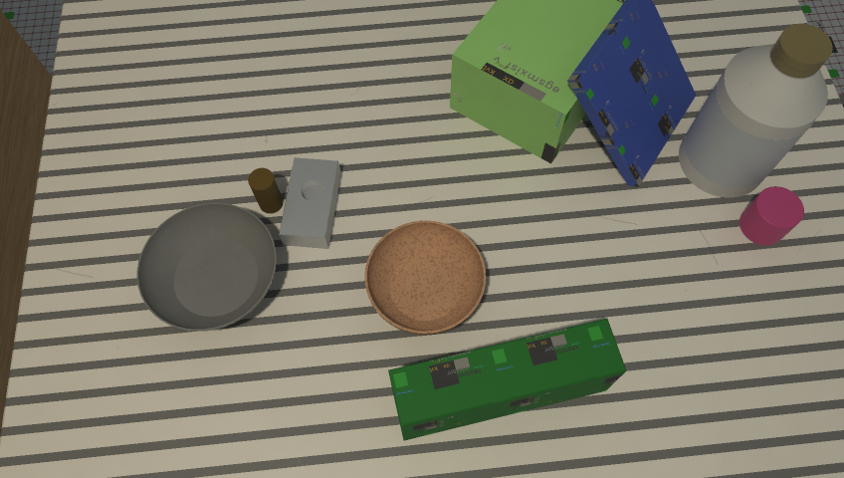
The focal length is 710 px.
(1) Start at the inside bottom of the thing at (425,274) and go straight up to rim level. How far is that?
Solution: 2.2 cm
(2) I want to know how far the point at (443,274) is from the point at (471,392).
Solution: 10.6 cm
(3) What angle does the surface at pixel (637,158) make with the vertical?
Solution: 41°
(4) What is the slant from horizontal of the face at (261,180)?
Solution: 0°
